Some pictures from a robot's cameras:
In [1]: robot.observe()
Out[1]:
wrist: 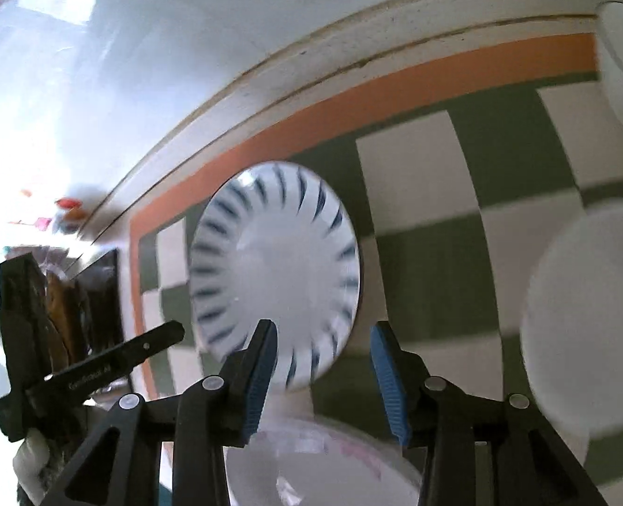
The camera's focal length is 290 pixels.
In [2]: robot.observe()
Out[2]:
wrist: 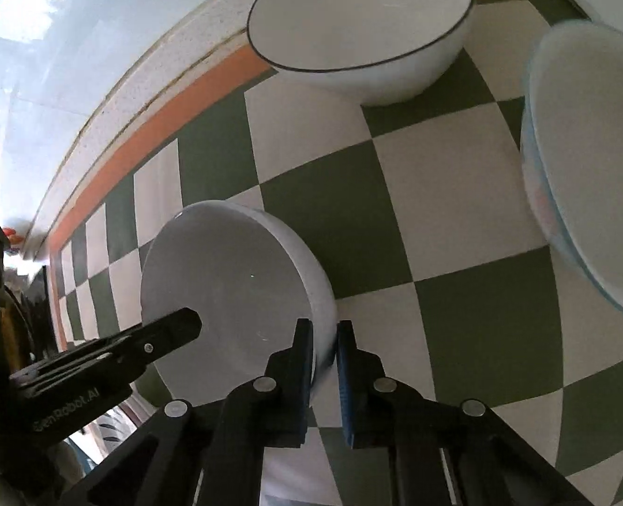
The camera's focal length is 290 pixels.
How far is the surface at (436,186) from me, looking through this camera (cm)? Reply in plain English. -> 12.8 cm from the camera.
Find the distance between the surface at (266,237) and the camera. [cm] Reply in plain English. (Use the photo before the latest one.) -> It's roughly 24.3 cm from the lens.
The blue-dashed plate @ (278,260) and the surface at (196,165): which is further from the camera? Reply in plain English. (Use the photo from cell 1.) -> The surface at (196,165) lies farther out.
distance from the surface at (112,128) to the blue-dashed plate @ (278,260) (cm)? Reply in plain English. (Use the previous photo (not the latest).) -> Looks like 23.2 cm.
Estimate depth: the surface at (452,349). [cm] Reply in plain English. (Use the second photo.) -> I'd estimate 12.6 cm.
